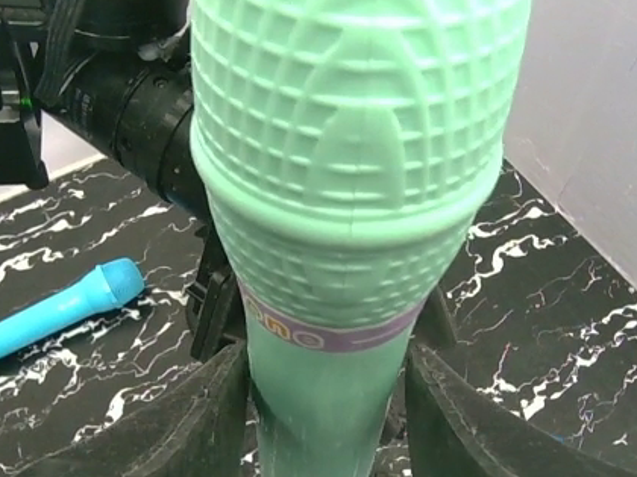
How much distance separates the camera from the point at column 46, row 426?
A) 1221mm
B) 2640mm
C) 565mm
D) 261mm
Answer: C)
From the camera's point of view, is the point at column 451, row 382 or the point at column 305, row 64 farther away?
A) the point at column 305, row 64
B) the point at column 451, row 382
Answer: B)
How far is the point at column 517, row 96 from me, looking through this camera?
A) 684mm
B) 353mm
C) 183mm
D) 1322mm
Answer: A)
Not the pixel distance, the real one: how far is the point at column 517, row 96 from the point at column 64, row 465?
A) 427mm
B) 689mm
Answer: B)
